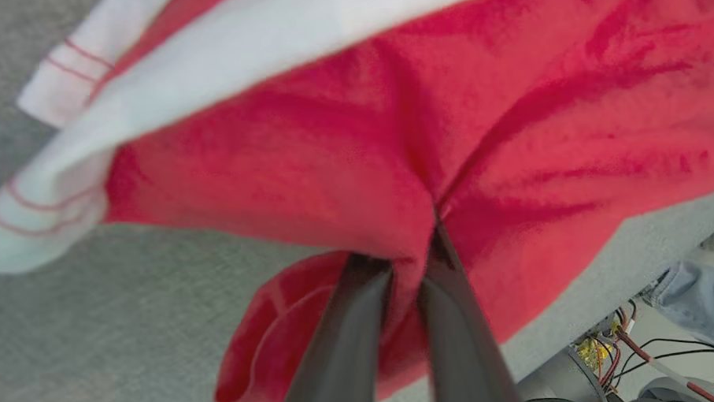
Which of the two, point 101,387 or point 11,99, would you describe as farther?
point 101,387

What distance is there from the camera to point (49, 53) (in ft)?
0.299

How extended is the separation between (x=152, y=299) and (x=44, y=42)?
73mm

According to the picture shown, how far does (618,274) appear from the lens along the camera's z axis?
0.222 metres

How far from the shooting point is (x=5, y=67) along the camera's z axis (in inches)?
3.53

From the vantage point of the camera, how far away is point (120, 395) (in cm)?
12.9

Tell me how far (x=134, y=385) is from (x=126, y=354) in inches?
0.51

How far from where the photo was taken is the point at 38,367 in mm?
117

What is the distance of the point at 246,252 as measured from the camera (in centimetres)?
12.4

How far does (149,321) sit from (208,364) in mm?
26

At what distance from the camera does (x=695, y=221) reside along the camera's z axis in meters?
0.235

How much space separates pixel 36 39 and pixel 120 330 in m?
0.082

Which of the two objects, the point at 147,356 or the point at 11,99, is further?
the point at 147,356

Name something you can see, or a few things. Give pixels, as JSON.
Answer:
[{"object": "leg hem", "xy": [37, 218]}]

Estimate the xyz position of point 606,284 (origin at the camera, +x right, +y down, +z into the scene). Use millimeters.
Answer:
(152, 51, 221)

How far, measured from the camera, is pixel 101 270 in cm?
11.3

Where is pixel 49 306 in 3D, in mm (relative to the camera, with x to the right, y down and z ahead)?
(-85, 29, 111)
